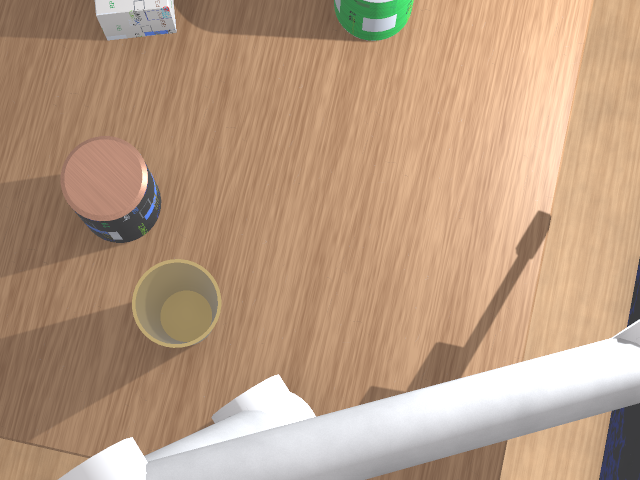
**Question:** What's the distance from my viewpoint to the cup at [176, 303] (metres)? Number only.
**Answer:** 1.24

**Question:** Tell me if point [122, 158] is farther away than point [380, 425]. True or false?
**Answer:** true

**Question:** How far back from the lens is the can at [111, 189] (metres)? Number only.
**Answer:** 1.15

